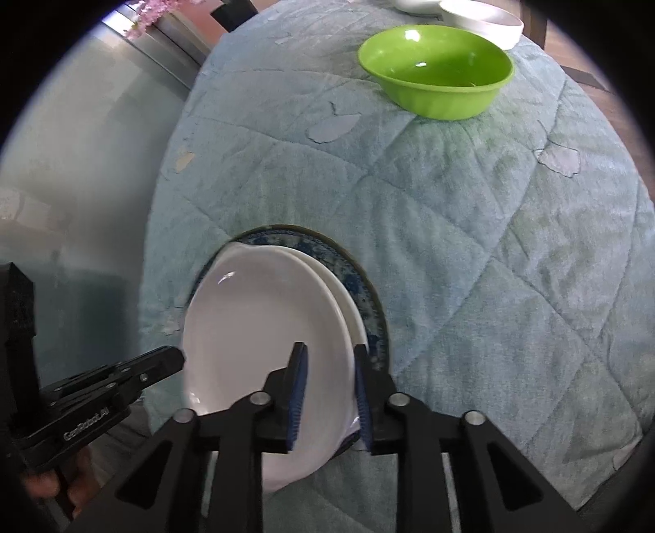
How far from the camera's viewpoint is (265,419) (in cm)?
7.1

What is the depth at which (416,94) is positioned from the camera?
0.126 metres

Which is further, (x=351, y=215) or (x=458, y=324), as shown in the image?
(x=351, y=215)

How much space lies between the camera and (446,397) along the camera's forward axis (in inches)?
4.96

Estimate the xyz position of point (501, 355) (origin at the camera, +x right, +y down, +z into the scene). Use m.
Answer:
(0.101, 0.043, 0.118)

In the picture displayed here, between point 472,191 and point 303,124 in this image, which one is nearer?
point 472,191

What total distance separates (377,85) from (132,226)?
2.627ft

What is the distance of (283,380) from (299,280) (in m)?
0.058

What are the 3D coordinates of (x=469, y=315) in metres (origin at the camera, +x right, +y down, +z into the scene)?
(0.082, 0.019, 0.130)

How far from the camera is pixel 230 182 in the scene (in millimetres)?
222

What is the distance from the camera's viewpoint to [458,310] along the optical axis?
0.436 ft

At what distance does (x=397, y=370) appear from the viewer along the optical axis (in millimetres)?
140

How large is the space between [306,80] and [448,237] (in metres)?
0.239

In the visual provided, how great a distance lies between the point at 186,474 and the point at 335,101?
0.275 metres

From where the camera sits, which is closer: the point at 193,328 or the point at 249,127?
the point at 193,328

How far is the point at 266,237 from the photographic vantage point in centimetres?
17.7

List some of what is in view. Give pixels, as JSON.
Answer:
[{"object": "green bowl", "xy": [435, 68]}]

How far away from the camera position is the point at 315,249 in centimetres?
16.1
